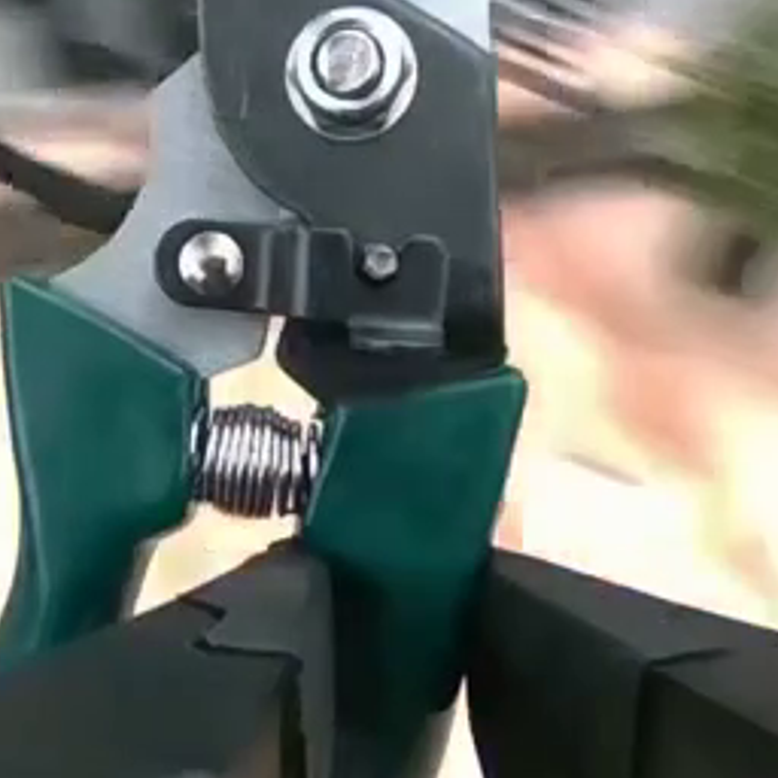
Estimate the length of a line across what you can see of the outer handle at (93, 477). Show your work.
Physical size ≈ 1.9 cm
Endpoints: (18, 474), (191, 481)
Size in the image = sqrt((191 - 18)^2 + (481 - 474)^2) = 173 px
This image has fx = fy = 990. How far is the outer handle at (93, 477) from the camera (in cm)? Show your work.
Depth = focal length * physical size / size in the image = 990 * 1.9 / 173 = 10.9 cm
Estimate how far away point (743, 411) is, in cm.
61.3
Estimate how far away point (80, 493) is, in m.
0.102
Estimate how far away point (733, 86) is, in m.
0.543
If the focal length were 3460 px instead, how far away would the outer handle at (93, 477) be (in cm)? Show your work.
Depth = focal length * physical size / size in the image = 3460 * 1.9 / 173 = 38.0 cm
